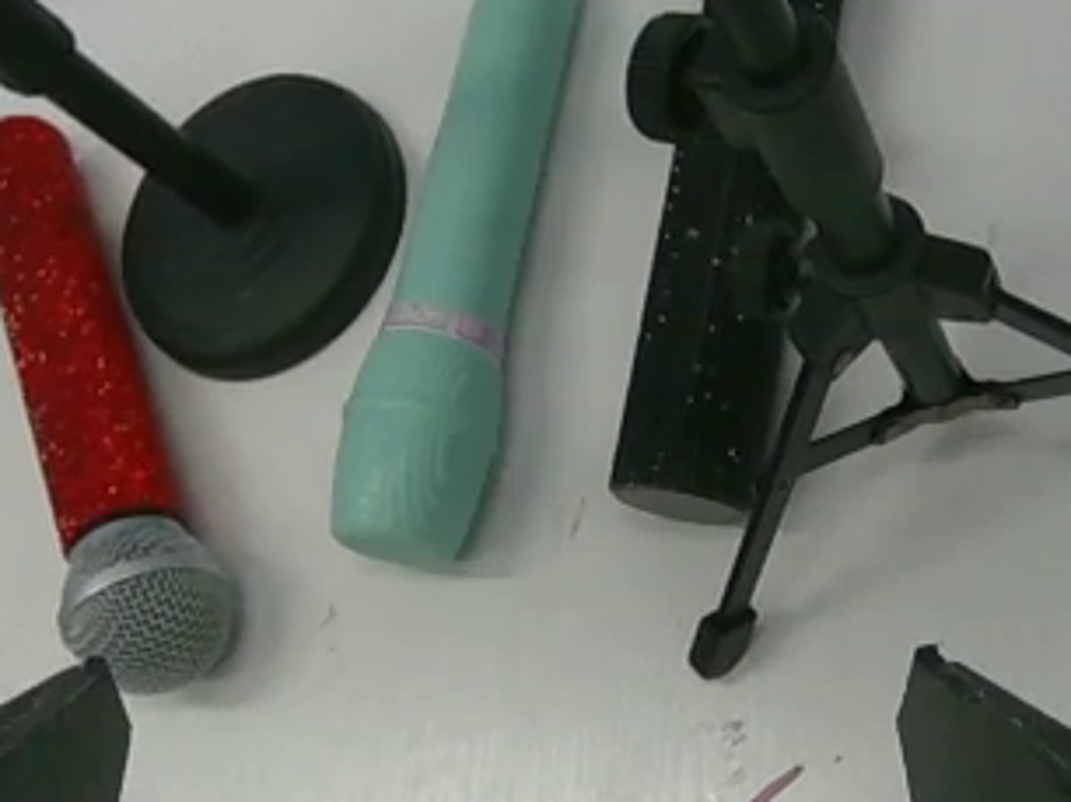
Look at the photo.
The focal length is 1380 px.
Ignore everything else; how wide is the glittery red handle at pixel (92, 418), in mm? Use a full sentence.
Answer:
The glittery red handle at pixel (92, 418) is approximately 38 millimeters in width.
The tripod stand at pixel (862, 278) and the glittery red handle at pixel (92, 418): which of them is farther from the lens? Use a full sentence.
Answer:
As for the tripod stand at pixel (862, 278) and the glittery red handle at pixel (92, 418), the farther away is the glittery red handle.
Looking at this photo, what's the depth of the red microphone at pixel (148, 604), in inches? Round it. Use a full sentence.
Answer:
Relative to the camera, the red microphone at pixel (148, 604) sits at a depth of 16 inches.
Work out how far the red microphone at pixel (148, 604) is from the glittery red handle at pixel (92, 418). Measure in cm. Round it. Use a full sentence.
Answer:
From the red microphone at pixel (148, 604) to the glittery red handle at pixel (92, 418) it is 8 centimeters.
